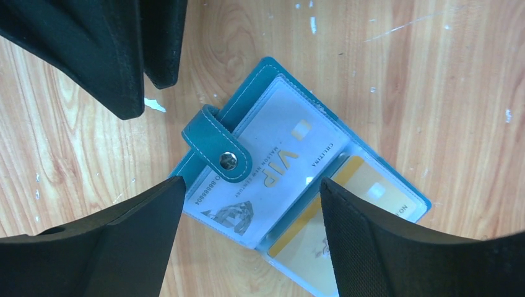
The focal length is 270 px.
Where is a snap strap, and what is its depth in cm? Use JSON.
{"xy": [210, 139], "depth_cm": 13.5}
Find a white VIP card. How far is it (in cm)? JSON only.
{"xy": [292, 140], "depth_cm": 15.5}
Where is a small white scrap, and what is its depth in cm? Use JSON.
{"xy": [151, 103], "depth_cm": 15.1}
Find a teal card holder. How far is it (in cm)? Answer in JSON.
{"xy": [221, 165], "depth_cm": 13.6}
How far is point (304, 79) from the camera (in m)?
0.158
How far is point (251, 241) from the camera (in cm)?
17.0
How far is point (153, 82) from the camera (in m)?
0.123
